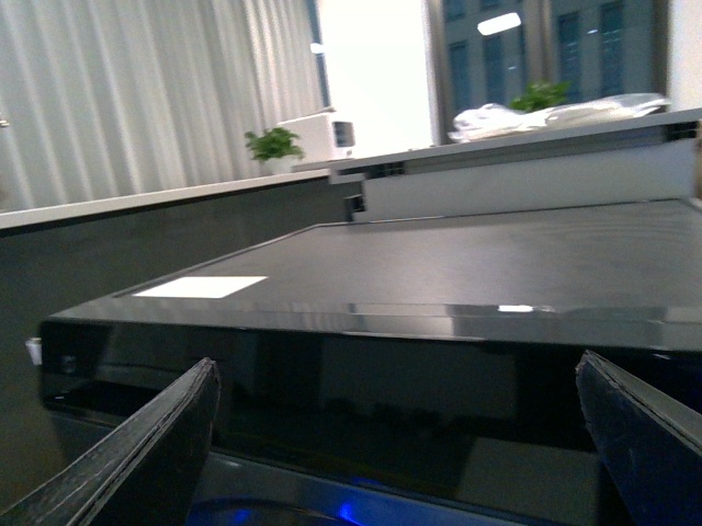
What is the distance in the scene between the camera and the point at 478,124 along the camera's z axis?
2.808 feet

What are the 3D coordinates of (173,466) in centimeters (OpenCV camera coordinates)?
(-3.2, 3.6, 7.9)

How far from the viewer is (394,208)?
2.691 feet

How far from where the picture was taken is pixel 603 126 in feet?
2.091

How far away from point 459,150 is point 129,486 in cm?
75.3

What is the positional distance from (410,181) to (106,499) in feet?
2.542

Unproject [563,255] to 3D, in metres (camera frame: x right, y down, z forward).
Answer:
(0.197, -0.011, 0.404)

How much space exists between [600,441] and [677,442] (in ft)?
0.076

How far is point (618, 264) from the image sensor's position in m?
0.354

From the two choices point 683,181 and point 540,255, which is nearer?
point 540,255

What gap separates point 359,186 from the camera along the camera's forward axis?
852 mm

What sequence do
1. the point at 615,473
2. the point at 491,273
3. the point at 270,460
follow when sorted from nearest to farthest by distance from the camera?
1. the point at 615,473
2. the point at 270,460
3. the point at 491,273

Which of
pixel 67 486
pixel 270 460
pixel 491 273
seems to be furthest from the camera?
pixel 491 273

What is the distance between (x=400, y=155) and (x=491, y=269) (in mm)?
449

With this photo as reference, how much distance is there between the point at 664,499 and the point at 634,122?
0.695m

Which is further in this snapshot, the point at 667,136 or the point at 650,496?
the point at 667,136

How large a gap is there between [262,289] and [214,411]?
13.18 inches

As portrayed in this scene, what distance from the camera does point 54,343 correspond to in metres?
0.405

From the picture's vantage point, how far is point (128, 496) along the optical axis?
6.7 cm

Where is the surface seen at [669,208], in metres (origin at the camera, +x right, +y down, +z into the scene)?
(0.392, -0.073, 0.533)

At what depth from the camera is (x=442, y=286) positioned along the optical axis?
1.201 ft

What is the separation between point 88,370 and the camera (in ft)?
1.267
